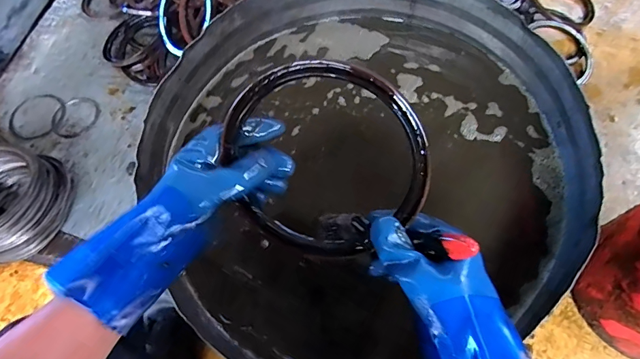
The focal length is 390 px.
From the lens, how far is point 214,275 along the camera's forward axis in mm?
506

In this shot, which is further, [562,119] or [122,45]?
[122,45]

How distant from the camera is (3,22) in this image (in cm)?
115.1

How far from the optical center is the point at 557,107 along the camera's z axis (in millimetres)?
537

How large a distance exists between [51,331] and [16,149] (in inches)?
26.39

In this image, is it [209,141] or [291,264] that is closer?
[209,141]

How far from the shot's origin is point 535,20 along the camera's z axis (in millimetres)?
1035

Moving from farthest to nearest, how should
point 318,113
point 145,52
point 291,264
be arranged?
point 145,52 → point 318,113 → point 291,264

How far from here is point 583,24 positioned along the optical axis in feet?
3.37

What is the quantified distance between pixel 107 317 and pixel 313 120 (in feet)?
1.23

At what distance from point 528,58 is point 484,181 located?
0.19 m

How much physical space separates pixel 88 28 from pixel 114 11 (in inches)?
3.75

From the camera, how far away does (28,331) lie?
0.994 feet

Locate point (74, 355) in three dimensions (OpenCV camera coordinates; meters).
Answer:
(-0.194, 0.139, 0.311)

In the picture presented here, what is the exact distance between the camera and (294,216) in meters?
0.56

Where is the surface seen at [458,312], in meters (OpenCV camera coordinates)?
(0.112, 0.107, 0.317)

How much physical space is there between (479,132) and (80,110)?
920 millimetres

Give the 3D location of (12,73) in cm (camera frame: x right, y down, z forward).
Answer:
(-78.6, -27.1, 100.7)

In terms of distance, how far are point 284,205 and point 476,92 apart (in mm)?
337

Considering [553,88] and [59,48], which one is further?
[59,48]

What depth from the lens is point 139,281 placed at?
0.33 m

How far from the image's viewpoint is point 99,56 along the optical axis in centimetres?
105.3

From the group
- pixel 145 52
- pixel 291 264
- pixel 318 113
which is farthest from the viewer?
pixel 145 52
